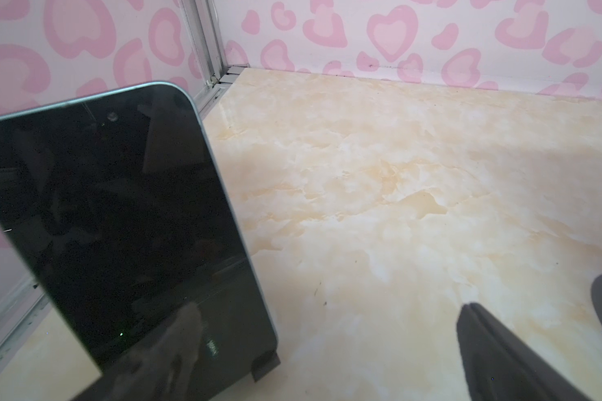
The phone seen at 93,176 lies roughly 9.7 cm from the fingertips.
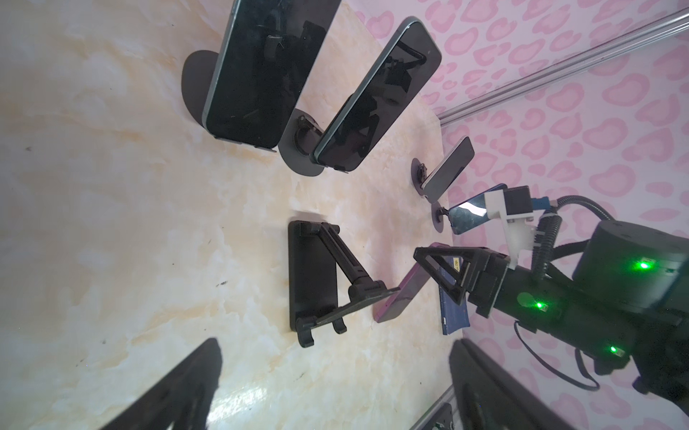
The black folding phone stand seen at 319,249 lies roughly 20.3 cm from the fingertips.
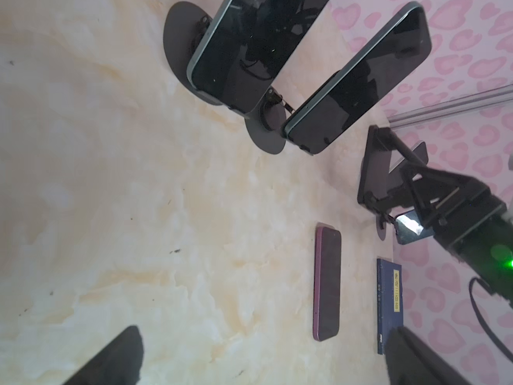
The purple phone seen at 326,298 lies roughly 31.1 cm from the fingertips.
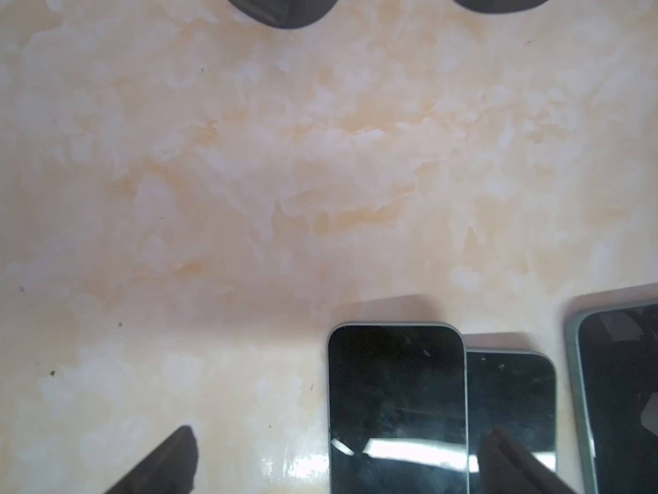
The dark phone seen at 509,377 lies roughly 11.5 cm from the fingertips.
